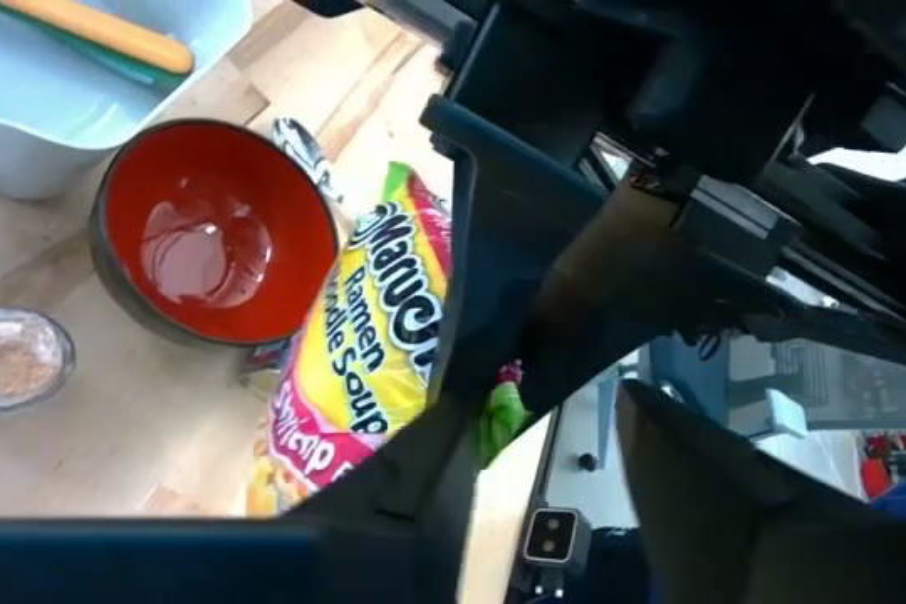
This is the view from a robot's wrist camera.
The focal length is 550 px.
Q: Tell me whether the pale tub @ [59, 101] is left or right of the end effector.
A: left
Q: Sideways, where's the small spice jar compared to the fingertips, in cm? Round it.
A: left 19 cm
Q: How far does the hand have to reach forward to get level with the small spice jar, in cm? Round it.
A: 8 cm
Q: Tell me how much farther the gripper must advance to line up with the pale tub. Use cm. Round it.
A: 19 cm
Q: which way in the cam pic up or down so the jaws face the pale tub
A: up
